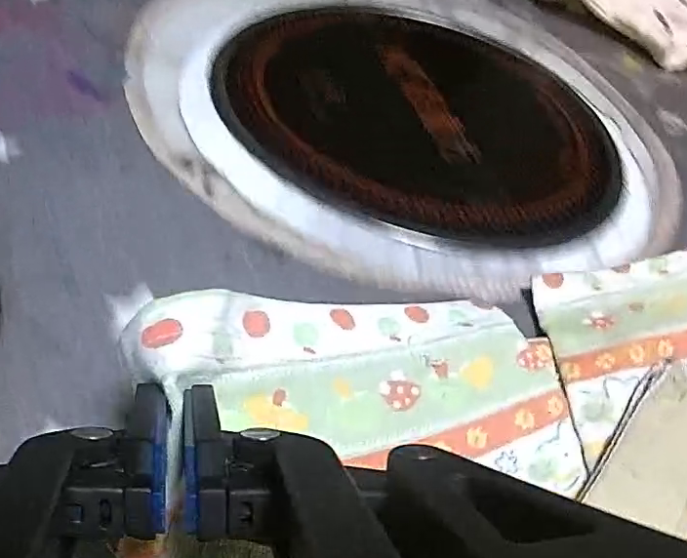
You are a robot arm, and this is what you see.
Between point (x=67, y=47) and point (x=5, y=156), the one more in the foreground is point (x=5, y=156).
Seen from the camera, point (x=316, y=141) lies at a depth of 33.8 centimeters.
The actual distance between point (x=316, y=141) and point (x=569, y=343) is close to 15.4 centimeters.
